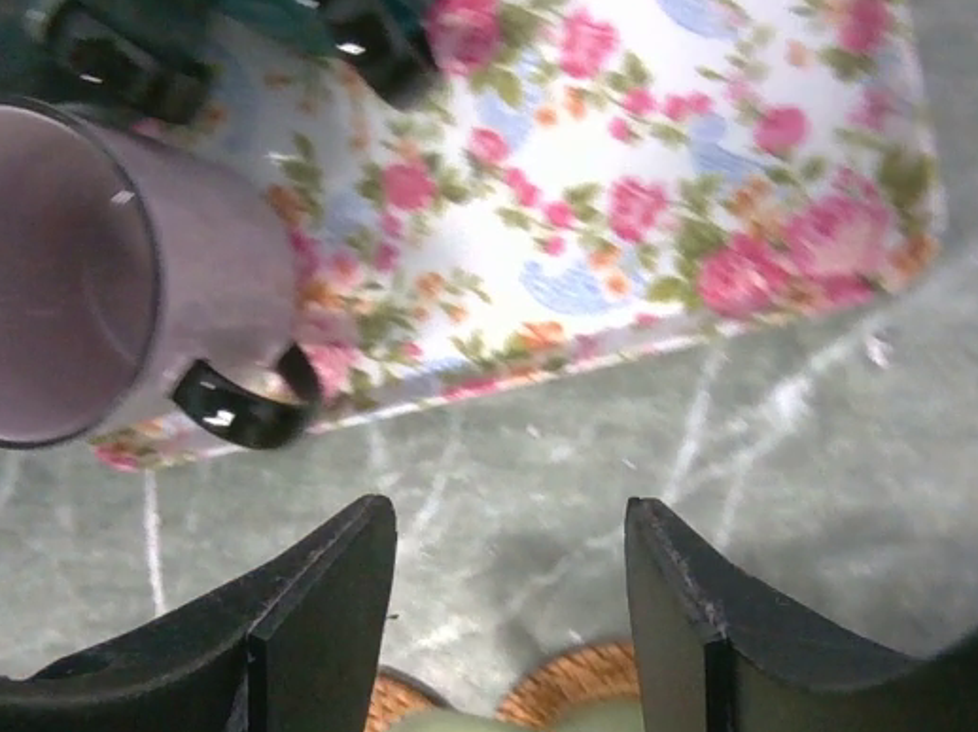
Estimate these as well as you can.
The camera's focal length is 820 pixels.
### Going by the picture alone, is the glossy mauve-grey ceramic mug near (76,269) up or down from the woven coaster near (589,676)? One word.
up

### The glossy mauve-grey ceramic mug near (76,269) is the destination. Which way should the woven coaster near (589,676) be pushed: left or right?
left

